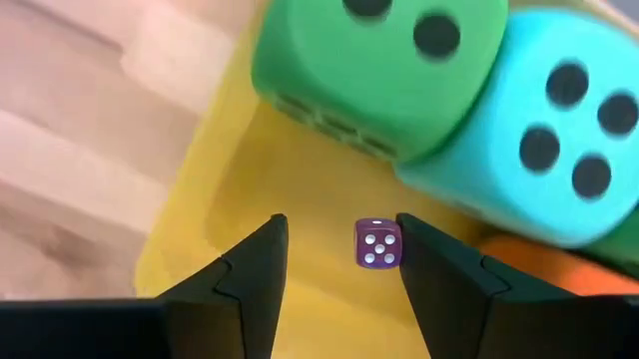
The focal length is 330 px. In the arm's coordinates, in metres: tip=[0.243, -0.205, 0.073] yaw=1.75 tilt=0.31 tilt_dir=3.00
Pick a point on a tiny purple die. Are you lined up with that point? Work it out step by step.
Tiny purple die: at (378, 244)
Where the gripper would land: (349, 233)
Error right in the picture ≈ 0.007 m
Error up in the picture ≈ 0.000 m
Picture right, in the arm's axes = (cos(yaw), sin(yaw)) = (cos(1.75), sin(1.75)) = (-0.178, 0.984)
Picture up, in the arm's axes = (-sin(yaw), cos(yaw)) = (-0.984, -0.178)
Move = error right × picture right + error up × picture up = 0.007 × (-0.178, 0.984) + 0.000 × (-0.984, -0.178) = (-0.001, 0.007) m
Target = tip + move = (0.243, -0.205) + (-0.001, 0.007) = (0.242, -0.198) m
Length of the move = √((-0.001)² + 0.007²) = 0.007 m
Lined up (within 0.02 m)? 0.007 < 0.02, so yes
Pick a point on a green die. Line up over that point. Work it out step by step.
Green die: at (379, 70)
Where the gripper would land: (349, 233)
Error right in the picture ≈ 0.011 m
Error up in the picture ≈ 0.055 m
Picture right, in the arm's axes = (cos(yaw), sin(yaw)) = (cos(1.75), sin(1.75)) = (-0.178, 0.984)
Picture up, in the arm's axes = (-sin(yaw), cos(yaw)) = (-0.984, -0.178)
Move = error right × picture right + error up × picture up = 0.011 × (-0.178, 0.984) + 0.055 × (-0.984, -0.178) = (-0.056, 0.001) m
Target = tip + move = (0.243, -0.205) + (-0.056, 0.001) = (0.187, -0.204) m
Length of the move = √((-0.056)² + 0.001²) = 0.056 m
Lined up to begin with (within 0.02 m)? 0.056 ≥ 0.02, so no
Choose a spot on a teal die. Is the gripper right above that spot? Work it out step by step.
Teal die: at (539, 141)
Where the gripper would land: (349, 233)
Error right in the picture ≈ 0.072 m
Error up in the picture ≈ 0.032 m
Picture right, in the arm's axes = (cos(yaw), sin(yaw)) = (cos(1.75), sin(1.75)) = (-0.178, 0.984)
Picture up, in the arm's axes = (-sin(yaw), cos(yaw)) = (-0.984, -0.178)
Move = error right × picture right + error up × picture up = 0.072 × (-0.178, 0.984) + 0.032 × (-0.984, -0.178) = (-0.044, 0.065) m
Target = tip + move = (0.243, -0.205) + (-0.044, 0.065) = (0.199, -0.140) m
Length of the move = √((-0.044)² + 0.065²) = 0.078 m
Lined up (within 0.02 m)? 0.078 ≥ 0.02, so no
